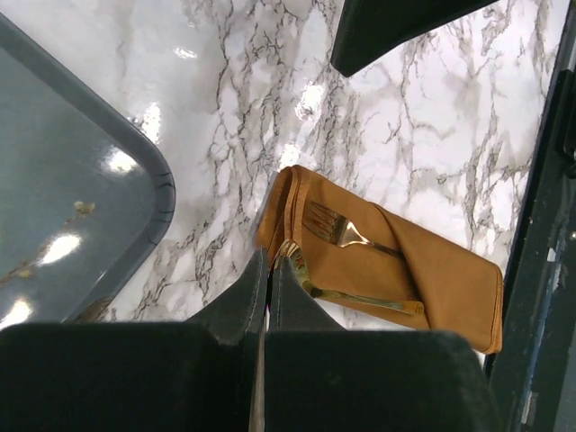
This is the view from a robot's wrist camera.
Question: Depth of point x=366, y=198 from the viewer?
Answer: about 0.299m

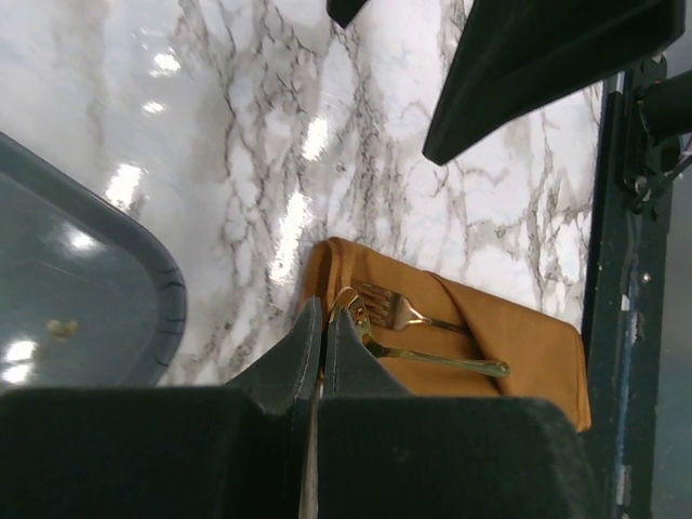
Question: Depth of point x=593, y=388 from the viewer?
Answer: about 0.392m

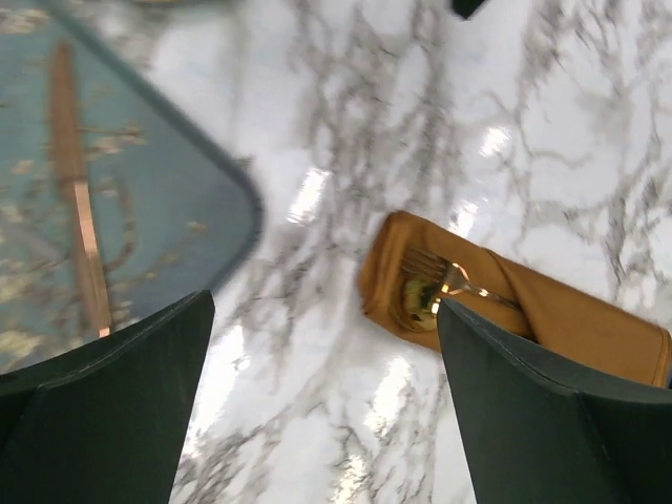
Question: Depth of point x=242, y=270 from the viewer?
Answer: about 0.304m

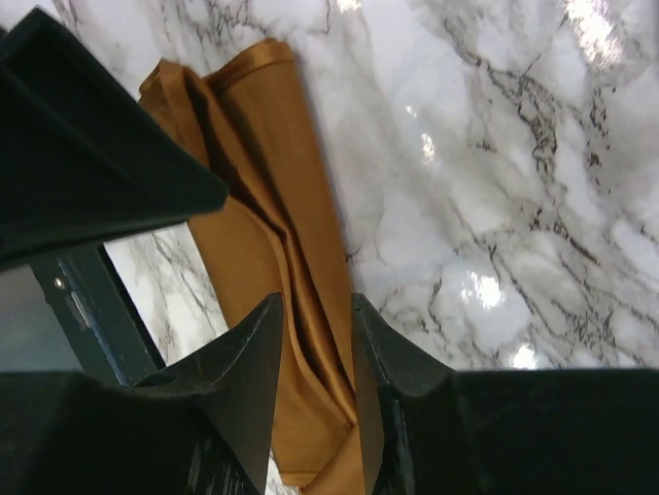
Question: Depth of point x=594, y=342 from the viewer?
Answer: about 0.154m

